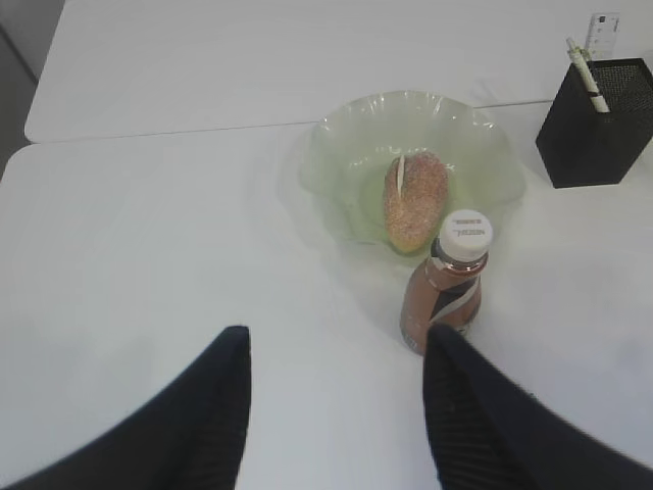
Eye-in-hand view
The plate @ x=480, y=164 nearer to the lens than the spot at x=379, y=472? no
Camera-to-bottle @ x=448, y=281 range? 0.343 m
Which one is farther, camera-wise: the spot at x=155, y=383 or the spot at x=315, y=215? the spot at x=315, y=215
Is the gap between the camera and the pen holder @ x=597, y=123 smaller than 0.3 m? no
